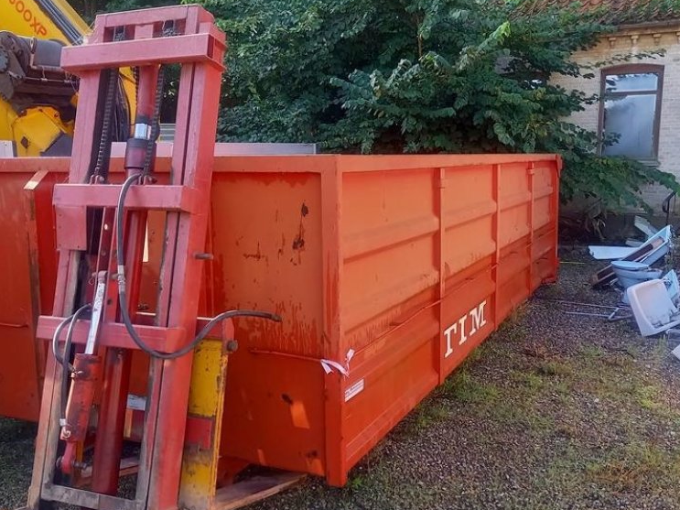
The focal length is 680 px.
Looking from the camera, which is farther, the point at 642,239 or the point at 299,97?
the point at 642,239

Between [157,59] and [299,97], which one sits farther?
[299,97]

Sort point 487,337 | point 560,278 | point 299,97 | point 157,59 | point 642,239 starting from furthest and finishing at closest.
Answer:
point 642,239 → point 299,97 → point 560,278 → point 487,337 → point 157,59

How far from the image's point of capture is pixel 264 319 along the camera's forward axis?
2.88 metres

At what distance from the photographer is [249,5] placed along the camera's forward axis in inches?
430

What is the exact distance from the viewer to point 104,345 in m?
2.62

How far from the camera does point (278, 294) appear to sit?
2850mm

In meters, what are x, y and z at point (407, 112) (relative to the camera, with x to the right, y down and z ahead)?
(0.95, -1.99, 9.53)

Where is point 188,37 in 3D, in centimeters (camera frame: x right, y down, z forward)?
(-58, -83, 261)

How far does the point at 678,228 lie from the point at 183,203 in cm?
1253

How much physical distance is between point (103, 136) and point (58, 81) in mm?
2621

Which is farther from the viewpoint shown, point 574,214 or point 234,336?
point 574,214

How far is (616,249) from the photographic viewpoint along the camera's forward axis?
33.5ft

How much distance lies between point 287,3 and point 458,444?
8.20m

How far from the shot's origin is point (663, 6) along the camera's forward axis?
13252 mm

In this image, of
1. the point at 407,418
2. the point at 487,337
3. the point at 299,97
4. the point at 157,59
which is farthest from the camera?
the point at 299,97

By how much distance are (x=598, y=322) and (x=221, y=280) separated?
471cm

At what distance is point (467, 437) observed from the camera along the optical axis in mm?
3944

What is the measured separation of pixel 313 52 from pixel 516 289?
5435 mm

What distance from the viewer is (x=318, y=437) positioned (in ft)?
9.36

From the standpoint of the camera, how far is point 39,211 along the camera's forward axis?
3247 mm

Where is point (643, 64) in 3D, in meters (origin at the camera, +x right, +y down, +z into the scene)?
(6.26, -3.92, 13.99)

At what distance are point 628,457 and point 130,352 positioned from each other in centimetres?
270
